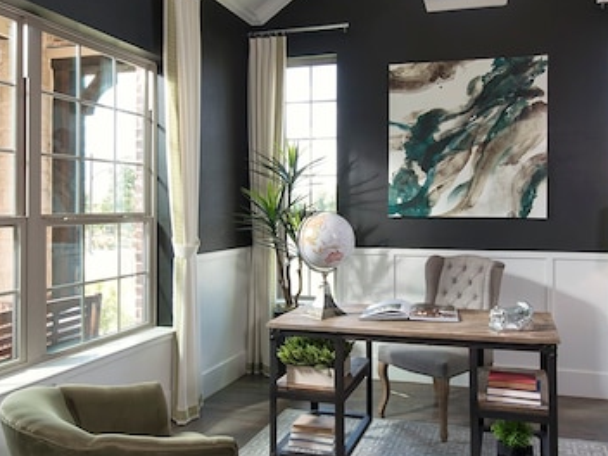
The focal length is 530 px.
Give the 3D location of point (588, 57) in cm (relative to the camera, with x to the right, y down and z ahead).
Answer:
(218, -131, 374)

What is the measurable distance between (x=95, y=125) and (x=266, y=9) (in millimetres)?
1997

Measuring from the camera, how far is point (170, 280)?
153 inches

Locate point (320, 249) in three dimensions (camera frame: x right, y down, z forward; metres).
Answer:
(0.10, 0.11, 2.81)

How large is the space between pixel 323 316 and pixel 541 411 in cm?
117

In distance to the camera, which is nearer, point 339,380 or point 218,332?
point 339,380

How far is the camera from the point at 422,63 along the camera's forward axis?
13.8 feet

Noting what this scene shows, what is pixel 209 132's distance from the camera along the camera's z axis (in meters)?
4.29

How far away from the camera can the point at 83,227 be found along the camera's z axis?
3.40 metres

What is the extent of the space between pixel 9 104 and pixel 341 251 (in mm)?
1855

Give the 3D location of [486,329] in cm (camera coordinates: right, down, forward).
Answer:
(90, 49, 251)

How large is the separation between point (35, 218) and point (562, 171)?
3514 millimetres

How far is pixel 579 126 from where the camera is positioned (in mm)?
3783

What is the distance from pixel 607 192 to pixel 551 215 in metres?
0.44

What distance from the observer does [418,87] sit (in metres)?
4.23

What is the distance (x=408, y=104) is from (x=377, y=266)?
1376 millimetres

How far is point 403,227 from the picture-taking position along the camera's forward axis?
4.34 meters

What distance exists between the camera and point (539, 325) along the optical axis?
98.4 inches

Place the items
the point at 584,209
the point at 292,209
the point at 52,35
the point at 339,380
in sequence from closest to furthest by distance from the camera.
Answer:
the point at 339,380 < the point at 52,35 < the point at 584,209 < the point at 292,209

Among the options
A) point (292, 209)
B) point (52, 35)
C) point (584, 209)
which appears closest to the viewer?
point (52, 35)

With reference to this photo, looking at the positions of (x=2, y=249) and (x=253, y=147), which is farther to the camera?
(x=253, y=147)

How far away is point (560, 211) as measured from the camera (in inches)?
152

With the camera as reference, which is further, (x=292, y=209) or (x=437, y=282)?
(x=292, y=209)
